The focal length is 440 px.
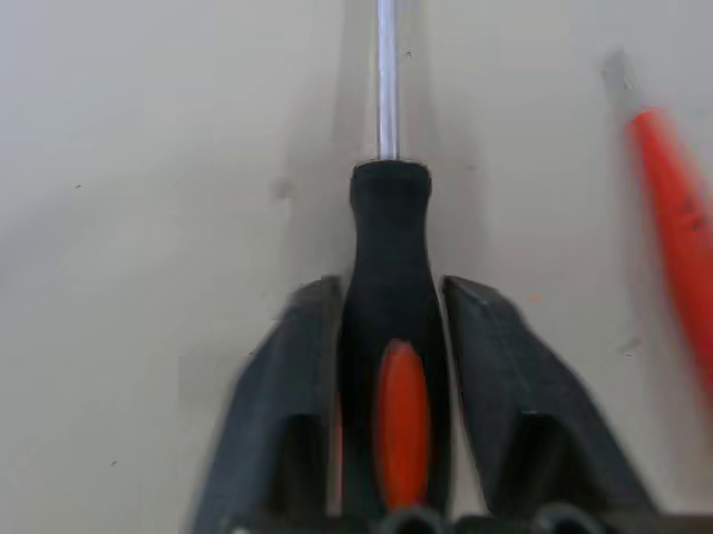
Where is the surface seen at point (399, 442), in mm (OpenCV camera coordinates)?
(8, 31, 77)

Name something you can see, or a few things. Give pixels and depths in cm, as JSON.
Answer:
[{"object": "orange-and-black screwdriver", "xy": [387, 323], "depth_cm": 8.7}]

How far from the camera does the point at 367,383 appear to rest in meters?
0.085

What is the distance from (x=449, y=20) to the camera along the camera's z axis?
0.386 ft

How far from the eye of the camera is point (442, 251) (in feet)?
0.355

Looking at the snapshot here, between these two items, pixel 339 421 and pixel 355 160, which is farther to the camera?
pixel 355 160

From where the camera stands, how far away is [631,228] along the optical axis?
10.9 centimetres

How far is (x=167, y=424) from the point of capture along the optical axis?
0.094 m

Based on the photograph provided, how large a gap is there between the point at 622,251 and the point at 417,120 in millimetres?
61

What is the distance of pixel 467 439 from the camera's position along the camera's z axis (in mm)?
91

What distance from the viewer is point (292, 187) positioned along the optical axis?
108mm

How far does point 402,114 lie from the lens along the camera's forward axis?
0.113 m

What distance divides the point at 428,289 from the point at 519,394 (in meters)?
0.033

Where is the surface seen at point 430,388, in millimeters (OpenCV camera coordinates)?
(14, 23, 83)

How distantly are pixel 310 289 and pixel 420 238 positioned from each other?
0.085 feet

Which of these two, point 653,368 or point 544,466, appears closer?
point 544,466

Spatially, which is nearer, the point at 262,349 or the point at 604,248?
the point at 262,349
